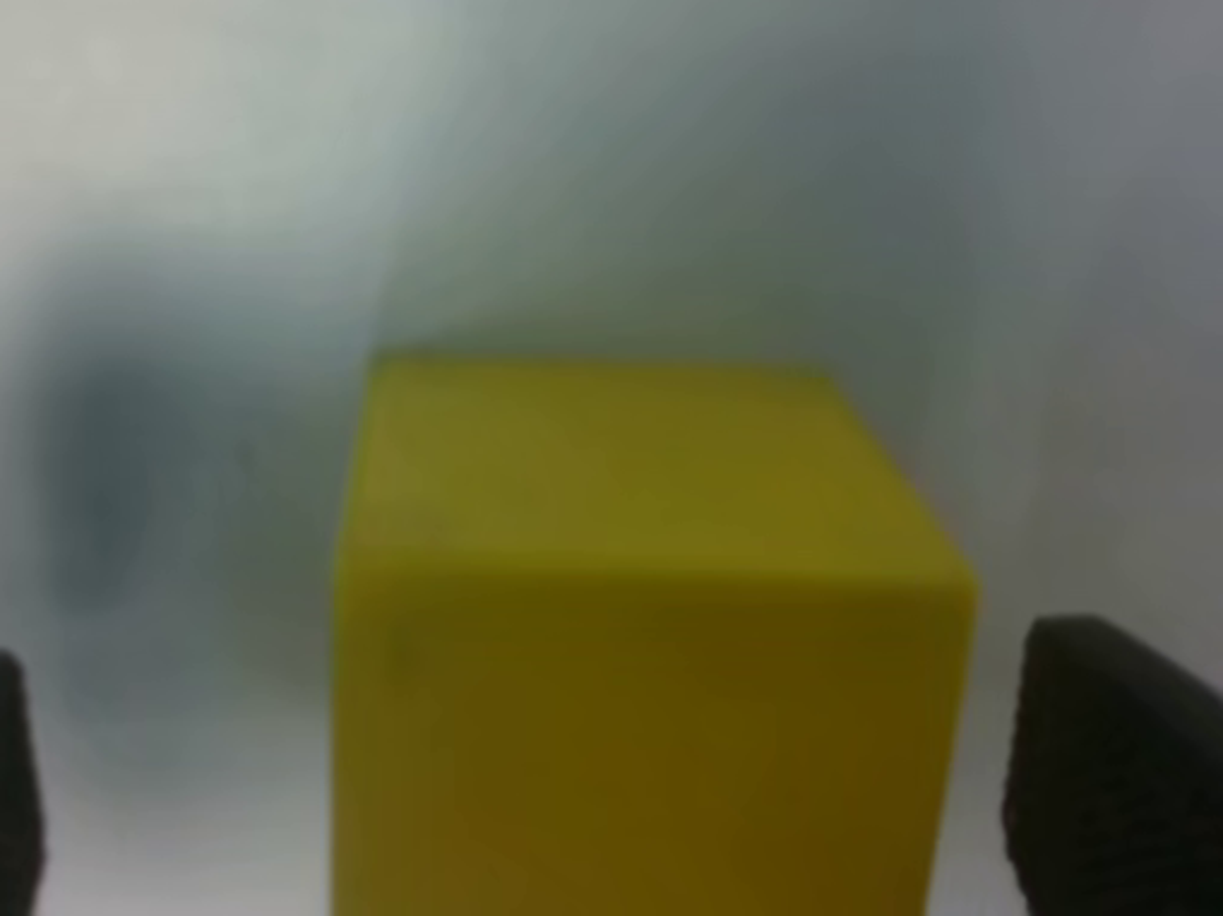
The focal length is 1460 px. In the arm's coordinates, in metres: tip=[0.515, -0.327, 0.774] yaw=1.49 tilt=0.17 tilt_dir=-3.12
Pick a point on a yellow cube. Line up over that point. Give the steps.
Yellow cube: at (635, 631)
Spot straight below the gripper: (489, 705)
Error right in the picture: about 0.009 m
Error up in the picture: about 0.018 m
Picture right, in the arm's axes = (cos(yaw), sin(yaw)) = (cos(1.49), sin(1.49)) = (0.081, 0.997)
Picture up, in the arm's axes = (-sin(yaw), cos(yaw)) = (-0.997, 0.081)
Move = error right * picture right + error up * picture up = 0.009 * (0.081, 0.997) + 0.018 * (-0.997, 0.081) = (-0.017, 0.010) m
Target = tip + move = (0.515, -0.327) + (-0.017, 0.010) = (0.498, -0.317) m
Length of the move = sqrt((-0.017)^2 + 0.010^2) = 0.01972 m
Already lined up (within 0.02 m)? 0.01972 < 0.02, so yes
